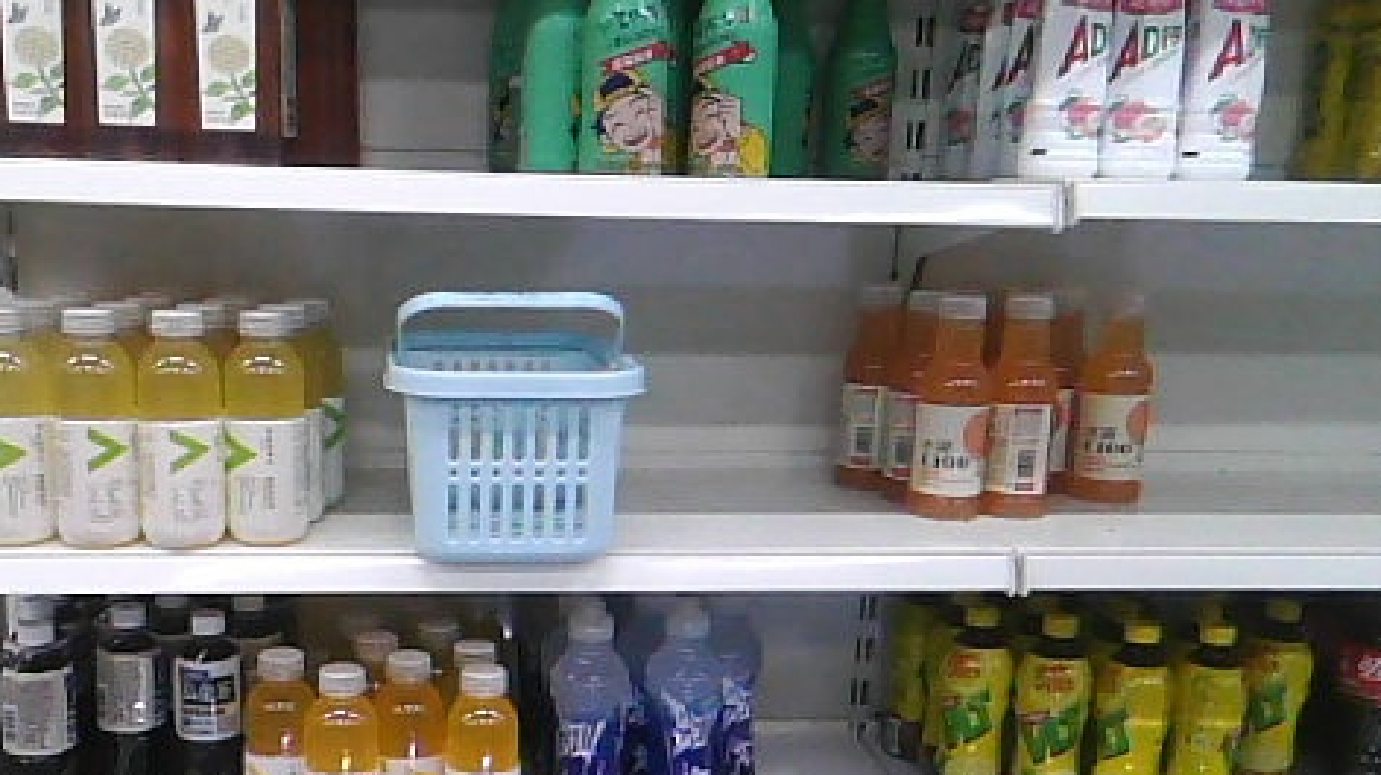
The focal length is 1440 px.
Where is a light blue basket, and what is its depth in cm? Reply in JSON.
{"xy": [516, 431], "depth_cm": 108.1}
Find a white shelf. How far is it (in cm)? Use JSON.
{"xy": [765, 533], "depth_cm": 123.8}
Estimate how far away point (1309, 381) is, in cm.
152.8
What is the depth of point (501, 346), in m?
1.308
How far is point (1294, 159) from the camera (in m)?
1.449
